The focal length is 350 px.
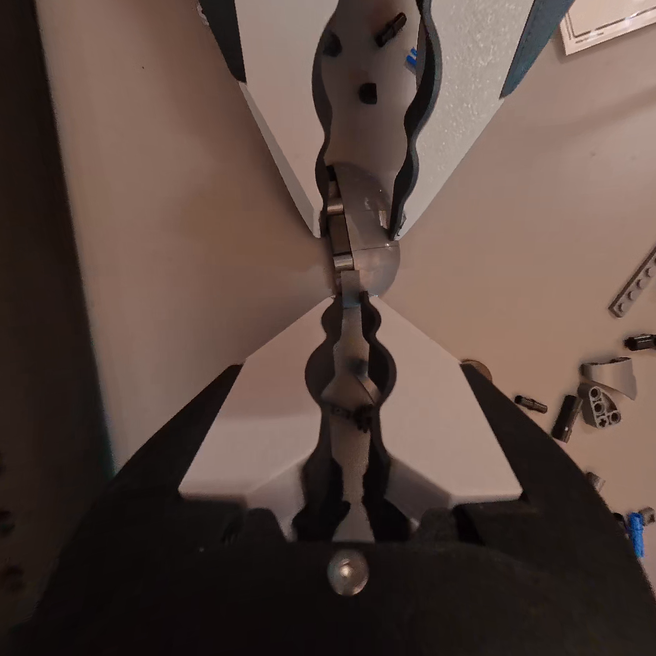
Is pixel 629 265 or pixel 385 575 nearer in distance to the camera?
pixel 385 575

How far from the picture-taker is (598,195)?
0.561 ft

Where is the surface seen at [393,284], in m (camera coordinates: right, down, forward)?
(0.033, -0.021, 0.165)

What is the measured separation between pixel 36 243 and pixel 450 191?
17.4 centimetres

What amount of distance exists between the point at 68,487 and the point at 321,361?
0.117 metres

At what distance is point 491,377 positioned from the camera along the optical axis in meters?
0.169

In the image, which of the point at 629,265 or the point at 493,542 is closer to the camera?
the point at 493,542

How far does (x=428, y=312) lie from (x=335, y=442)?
0.077 meters

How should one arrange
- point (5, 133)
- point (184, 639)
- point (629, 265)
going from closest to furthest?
point (184, 639), point (5, 133), point (629, 265)

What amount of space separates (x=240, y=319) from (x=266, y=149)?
76mm

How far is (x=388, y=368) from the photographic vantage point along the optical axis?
9.6cm

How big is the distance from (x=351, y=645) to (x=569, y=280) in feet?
0.623

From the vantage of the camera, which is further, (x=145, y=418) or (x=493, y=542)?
(x=145, y=418)

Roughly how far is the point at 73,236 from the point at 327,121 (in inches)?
4.56

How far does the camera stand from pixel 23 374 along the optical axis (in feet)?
0.440

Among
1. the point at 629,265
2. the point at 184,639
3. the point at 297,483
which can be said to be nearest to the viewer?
the point at 184,639

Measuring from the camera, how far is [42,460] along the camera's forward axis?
0.448ft

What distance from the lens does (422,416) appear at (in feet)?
0.254

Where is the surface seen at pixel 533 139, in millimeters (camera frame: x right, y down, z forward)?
(103, -95, 167)

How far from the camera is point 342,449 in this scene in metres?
0.166

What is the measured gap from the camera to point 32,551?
136mm

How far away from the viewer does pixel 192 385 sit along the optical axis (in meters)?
0.159

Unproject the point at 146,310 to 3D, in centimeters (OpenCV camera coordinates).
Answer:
(-7.7, -0.8, 15.6)
